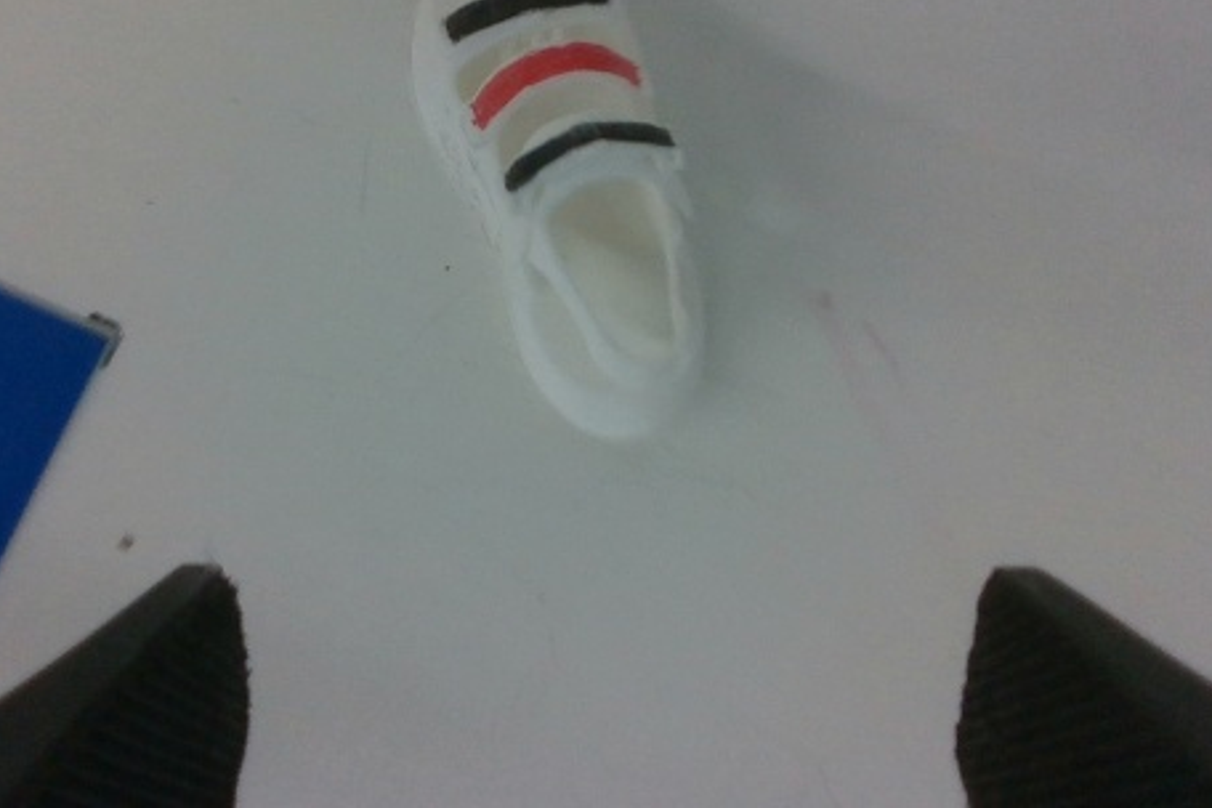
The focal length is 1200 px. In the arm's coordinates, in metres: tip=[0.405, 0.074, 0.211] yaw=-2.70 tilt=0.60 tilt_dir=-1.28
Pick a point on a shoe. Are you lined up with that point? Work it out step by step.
Shoe: pixel (567, 168)
Where the gripper would land if it went straight down: (493, 642)
Error right in the picture ~ 0.013 m
Error up in the picture ~ 0.108 m
Picture right, in the arm's axes = (cos(yaw), sin(yaw)) = (cos(-2.70), sin(-2.70)) = (-0.904, -0.427)
Picture up, in the arm's axes = (-sin(yaw), cos(yaw)) = (0.427, -0.904)
Move = error right * picture right + error up * picture up = 0.013 * (-0.904, -0.427) + 0.108 * (0.427, -0.904) = (0.034, -0.103) m
Target = tip + move = (0.405, 0.074) + (0.034, -0.103) = (0.439, -0.029) m
Length of the move = sqrt(0.034**2 + (-0.103)**2) = 0.108 m
Lined up (within 0.02 m)? 0.108 >= 0.02, so no
